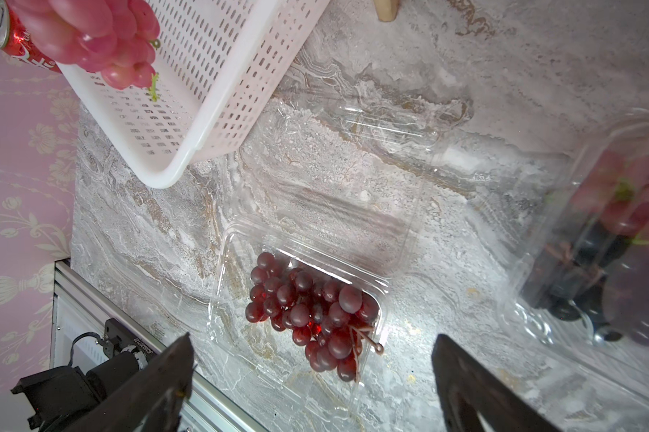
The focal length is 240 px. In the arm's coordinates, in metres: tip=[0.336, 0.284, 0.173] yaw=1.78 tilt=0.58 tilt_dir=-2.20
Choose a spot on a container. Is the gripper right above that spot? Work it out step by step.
Container: at (582, 304)
Spot straight below the gripper: (375, 259)
Gap right in the image ≈ 0.135 m
Gap up in the image ≈ -0.007 m
Image right, in the arm's axes = (cos(yaw), sin(yaw)) = (cos(1.78), sin(1.78)) = (-0.208, 0.978)
Image up, in the arm's axes = (-sin(yaw), cos(yaw)) = (-0.978, -0.208)
Move = gap right × image right + gap up × image up = 0.135 × (-0.208, 0.978) + (-0.007) × (-0.978, -0.208) = (-0.021, 0.133) m
New position = tip + move = (0.336, 0.284) + (-0.021, 0.133) = (0.315, 0.417) m
Distance to move = √((-0.021)² + 0.133²) = 0.135 m
Lined up (within 0.02 m)? 0.135 ≥ 0.02, so no
